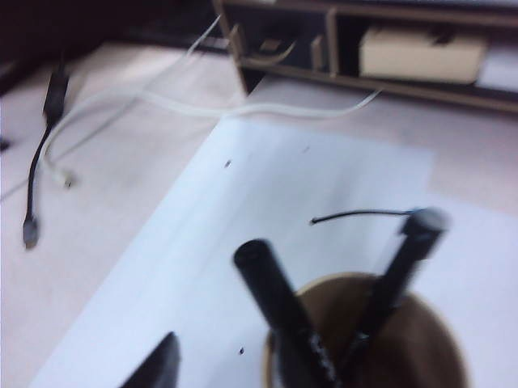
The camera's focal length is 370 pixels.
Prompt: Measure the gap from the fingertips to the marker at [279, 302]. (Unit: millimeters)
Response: 42 mm

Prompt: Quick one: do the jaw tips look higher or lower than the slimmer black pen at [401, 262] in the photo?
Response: lower

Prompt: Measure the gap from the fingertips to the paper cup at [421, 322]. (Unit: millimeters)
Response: 96 mm

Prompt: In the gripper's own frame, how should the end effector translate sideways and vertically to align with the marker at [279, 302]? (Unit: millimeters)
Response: right: 14 mm and down: 23 mm

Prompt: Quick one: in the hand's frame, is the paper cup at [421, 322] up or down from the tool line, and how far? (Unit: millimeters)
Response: down: 45 mm

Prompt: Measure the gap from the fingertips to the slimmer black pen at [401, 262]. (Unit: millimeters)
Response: 74 mm

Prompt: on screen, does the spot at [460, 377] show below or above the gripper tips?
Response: below

